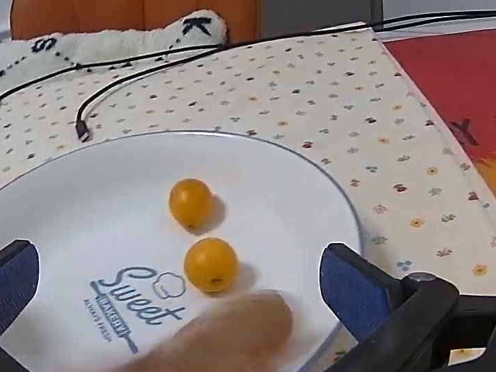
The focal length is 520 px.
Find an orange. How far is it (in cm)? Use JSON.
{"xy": [209, 262], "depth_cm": 22.6}
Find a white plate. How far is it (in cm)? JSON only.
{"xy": [94, 209], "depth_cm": 29.5}
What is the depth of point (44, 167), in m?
0.300
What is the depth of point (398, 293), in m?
0.096
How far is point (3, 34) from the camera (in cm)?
170.9
